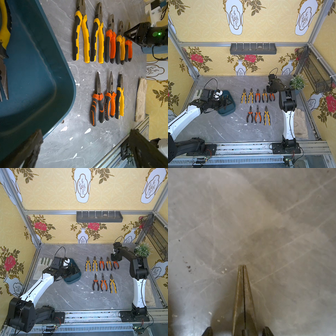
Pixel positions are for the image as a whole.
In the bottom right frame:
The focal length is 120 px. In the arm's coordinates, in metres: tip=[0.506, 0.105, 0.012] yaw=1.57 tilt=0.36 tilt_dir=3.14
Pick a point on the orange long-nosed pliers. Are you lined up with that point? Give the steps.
Orange long-nosed pliers: at (243, 306)
Where the gripper would land: (236, 333)
Error right in the picture ≈ 0.005 m
Error up in the picture ≈ 0.027 m
Picture right, in the arm's axes = (cos(yaw), sin(yaw)) = (cos(1.57), sin(1.57)) = (0.001, 1.000)
Picture up, in the arm's axes = (-sin(yaw), cos(yaw)) = (-1.000, 0.001)
Move = error right · picture right + error up · picture up = 0.005 · (0.001, 1.000) + 0.027 · (-1.000, 0.001) = (-0.027, 0.005) m
Goal = tip + move = (0.506, 0.105) + (-0.027, 0.005) = (0.479, 0.110) m
Distance to move = √((-0.027)² + 0.005²) = 0.027 m
Lined up (within 0.02 m)? 0.027 ≥ 0.02, so no
